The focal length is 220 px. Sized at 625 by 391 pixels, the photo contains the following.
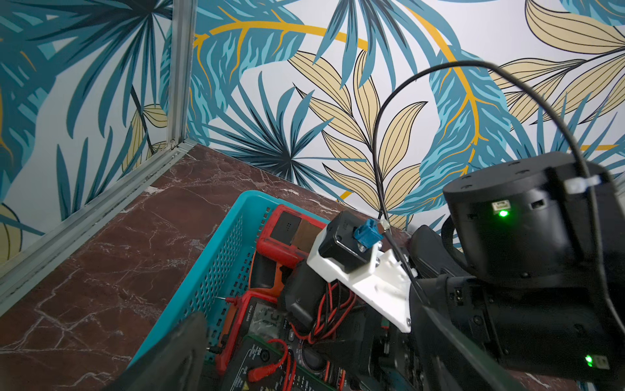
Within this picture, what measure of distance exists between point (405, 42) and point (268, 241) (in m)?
0.50

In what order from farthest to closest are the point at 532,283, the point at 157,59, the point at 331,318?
the point at 157,59, the point at 331,318, the point at 532,283

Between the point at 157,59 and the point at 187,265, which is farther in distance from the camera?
the point at 157,59

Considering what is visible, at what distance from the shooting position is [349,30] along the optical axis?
483 millimetres

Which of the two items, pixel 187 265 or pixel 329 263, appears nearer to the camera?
pixel 329 263

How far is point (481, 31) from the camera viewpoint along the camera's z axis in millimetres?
476

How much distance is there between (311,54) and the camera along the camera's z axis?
1.673 ft

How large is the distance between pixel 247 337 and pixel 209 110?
551mm

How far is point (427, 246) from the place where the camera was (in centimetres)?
60.0

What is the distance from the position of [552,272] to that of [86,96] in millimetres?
556

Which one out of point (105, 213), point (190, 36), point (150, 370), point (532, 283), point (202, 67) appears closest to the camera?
point (150, 370)

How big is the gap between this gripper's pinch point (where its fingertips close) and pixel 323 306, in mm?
137

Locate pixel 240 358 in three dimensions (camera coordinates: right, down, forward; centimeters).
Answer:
(-6.4, 13.7, 19.5)

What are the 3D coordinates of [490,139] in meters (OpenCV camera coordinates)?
(0.492, -0.140, 0.601)

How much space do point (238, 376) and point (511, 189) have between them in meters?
0.23

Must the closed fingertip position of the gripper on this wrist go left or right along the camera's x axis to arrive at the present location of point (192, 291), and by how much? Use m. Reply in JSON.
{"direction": "left", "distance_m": 0.134}

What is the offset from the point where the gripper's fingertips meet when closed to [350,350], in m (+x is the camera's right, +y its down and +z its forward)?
(0.031, 0.066, 0.080)

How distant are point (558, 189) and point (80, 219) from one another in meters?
0.61

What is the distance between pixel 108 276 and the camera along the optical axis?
1.008 feet

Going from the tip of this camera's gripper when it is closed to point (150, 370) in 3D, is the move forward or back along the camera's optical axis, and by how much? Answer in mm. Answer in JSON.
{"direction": "back", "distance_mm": 31}

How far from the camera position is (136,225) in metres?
0.37

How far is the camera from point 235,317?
25.3 cm

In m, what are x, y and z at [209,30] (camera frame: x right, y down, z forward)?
(-0.232, -0.346, 0.493)

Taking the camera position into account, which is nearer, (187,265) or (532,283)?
(532,283)

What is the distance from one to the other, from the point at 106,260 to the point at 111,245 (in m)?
0.03

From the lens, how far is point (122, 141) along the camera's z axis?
44.7 centimetres

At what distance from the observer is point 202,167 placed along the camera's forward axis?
0.55m
